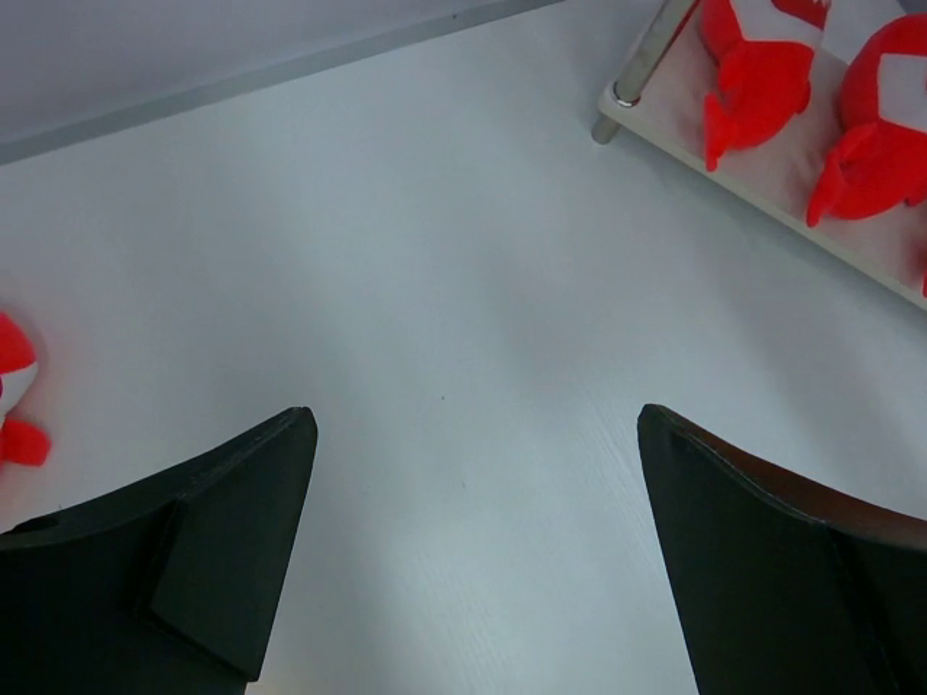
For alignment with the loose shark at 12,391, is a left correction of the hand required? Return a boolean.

true

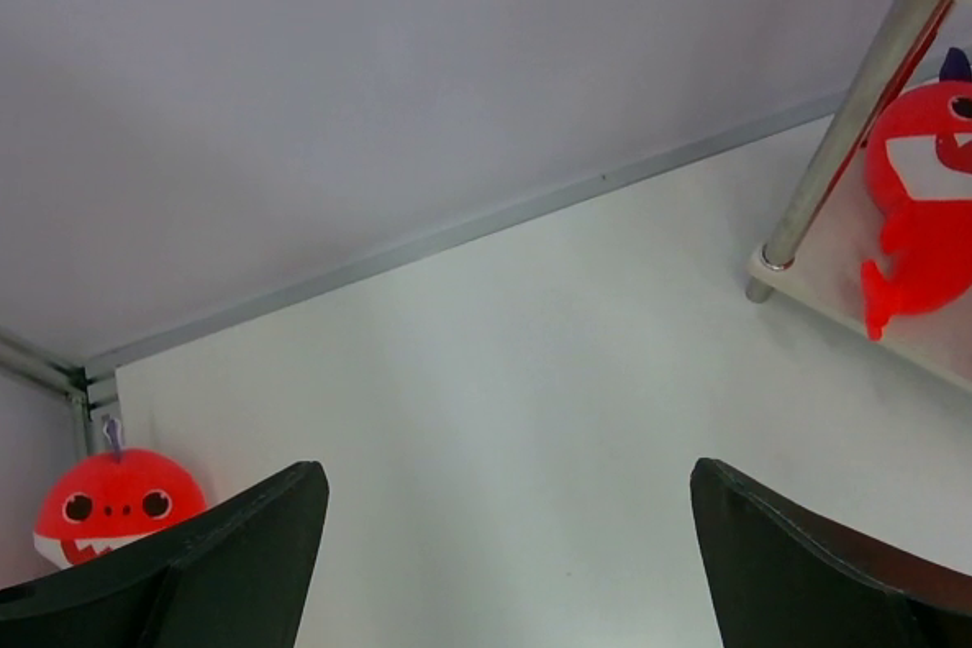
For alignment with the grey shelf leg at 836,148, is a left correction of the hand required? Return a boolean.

false

